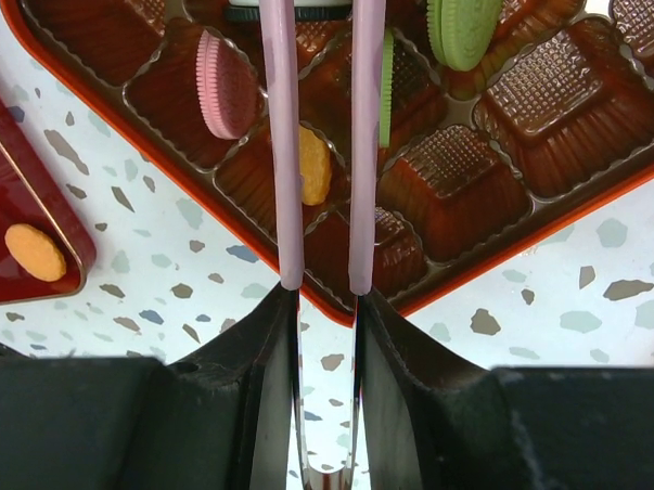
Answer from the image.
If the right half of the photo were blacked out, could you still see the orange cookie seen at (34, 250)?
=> yes
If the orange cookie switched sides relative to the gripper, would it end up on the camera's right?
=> yes
